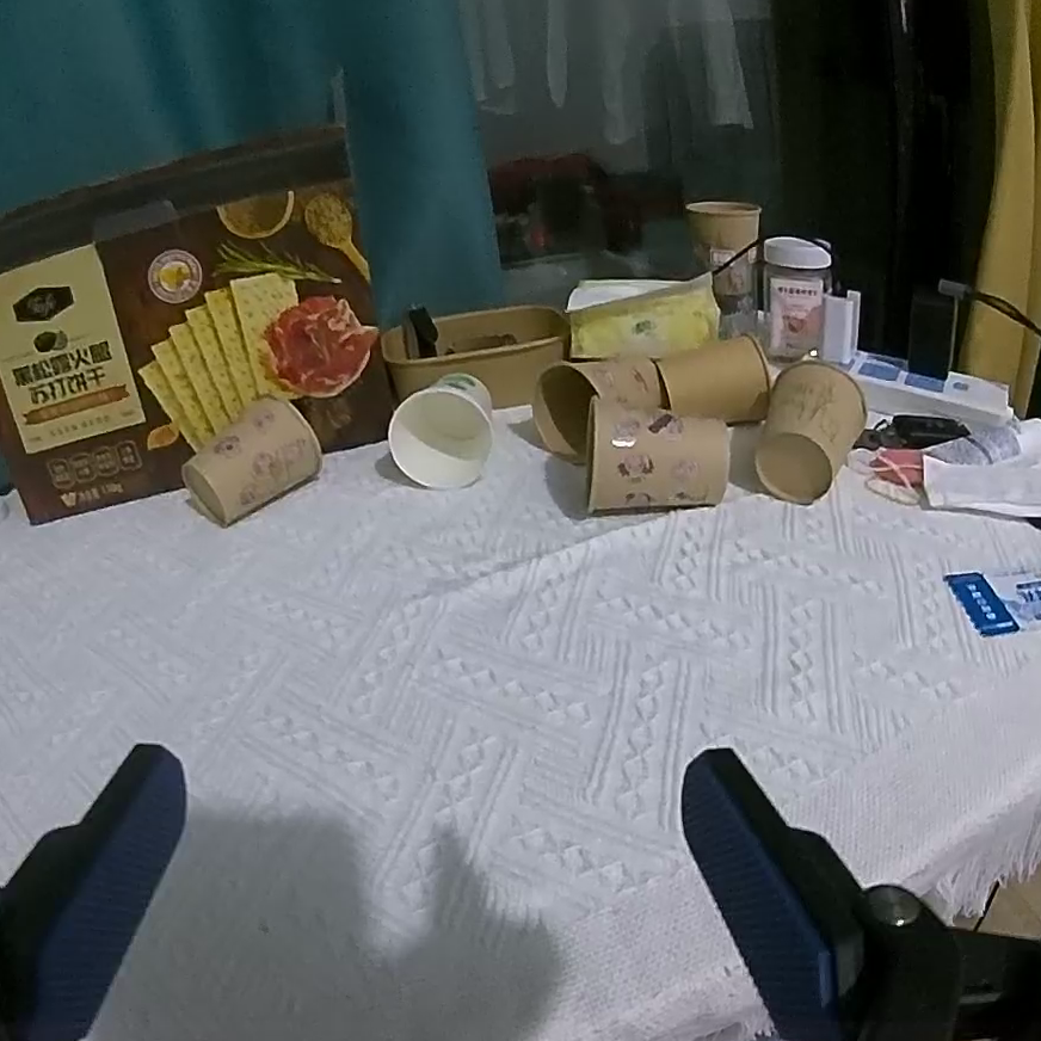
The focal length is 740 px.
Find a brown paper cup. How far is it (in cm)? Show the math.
Position in the image: (262, 455)
Endpoints: (200, 502), (306, 423)
Span in pixels = sqrt((306 - 200)^2 + (502 - 423)^2) = 132 px
Actual span: about 9.6 cm
Depth = focal length * actual span / span in pixels = 740 * 9.6 / 132 = 53.8 cm
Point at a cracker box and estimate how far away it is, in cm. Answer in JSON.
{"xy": [122, 314], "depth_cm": 51.1}
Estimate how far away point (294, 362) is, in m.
0.564
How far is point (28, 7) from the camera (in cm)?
44.0
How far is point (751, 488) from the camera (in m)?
0.464
